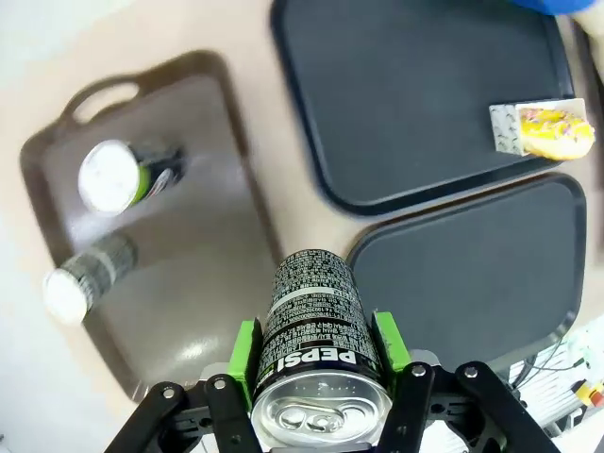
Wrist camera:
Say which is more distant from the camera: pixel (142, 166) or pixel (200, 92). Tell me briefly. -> Between pixel (142, 166) and pixel (200, 92), the more distant from the lens is pixel (200, 92).
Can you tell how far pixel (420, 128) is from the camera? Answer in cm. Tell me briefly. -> In camera coordinates, pixel (420, 128) has a depth of 32.7 centimeters.
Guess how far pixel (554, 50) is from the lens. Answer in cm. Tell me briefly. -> From the viewpoint of this photo, pixel (554, 50) is 29.2 centimeters away.
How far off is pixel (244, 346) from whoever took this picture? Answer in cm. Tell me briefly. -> Pixel (244, 346) is at a depth of 12.4 centimeters.
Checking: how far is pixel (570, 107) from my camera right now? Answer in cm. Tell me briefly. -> The camera is separated from pixel (570, 107) by 27.0 centimeters.
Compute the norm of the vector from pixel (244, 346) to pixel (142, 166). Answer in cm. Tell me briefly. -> The segment joining pixel (244, 346) and pixel (142, 166) has a length of 16.8 centimeters.
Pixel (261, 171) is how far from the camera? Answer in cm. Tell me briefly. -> The estimated depth of pixel (261, 171) from the camera is 34.0 centimeters.
